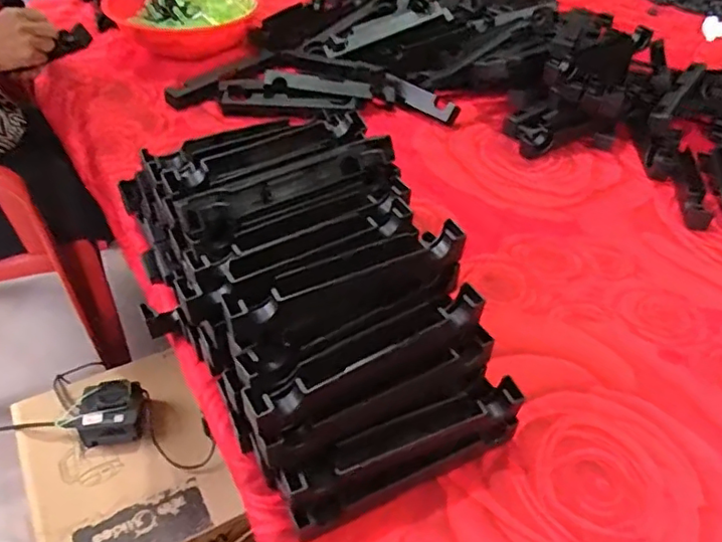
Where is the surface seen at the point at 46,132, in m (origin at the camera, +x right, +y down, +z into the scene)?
(-0.622, -0.275, 1.157)

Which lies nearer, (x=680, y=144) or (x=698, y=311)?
(x=698, y=311)

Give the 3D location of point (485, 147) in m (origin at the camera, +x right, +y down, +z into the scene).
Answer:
(0.180, -0.179, 0.855)

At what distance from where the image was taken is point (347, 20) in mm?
1048

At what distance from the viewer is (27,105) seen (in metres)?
1.037

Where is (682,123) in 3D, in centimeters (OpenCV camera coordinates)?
(47.9, -22.1, 88.2)

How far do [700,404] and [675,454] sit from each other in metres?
0.067

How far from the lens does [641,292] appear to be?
2.171ft

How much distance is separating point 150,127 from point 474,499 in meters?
0.682

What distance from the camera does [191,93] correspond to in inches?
36.22

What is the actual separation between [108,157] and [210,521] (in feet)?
1.696

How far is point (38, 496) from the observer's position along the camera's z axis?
77.2 cm

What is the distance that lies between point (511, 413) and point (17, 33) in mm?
894

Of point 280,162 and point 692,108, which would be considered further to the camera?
point 692,108

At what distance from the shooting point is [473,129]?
34.77 inches

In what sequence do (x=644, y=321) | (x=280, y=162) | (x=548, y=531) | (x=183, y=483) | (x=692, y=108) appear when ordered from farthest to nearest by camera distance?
(x=692, y=108) > (x=183, y=483) > (x=644, y=321) > (x=280, y=162) > (x=548, y=531)

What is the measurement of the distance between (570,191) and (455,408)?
1.437 ft

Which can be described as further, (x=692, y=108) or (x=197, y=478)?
(x=692, y=108)

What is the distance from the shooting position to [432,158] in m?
0.845

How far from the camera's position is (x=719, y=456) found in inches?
19.92

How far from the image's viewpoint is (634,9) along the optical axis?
129.9 cm

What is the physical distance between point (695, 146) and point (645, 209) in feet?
0.520

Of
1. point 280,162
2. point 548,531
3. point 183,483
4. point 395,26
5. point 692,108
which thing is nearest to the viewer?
point 548,531
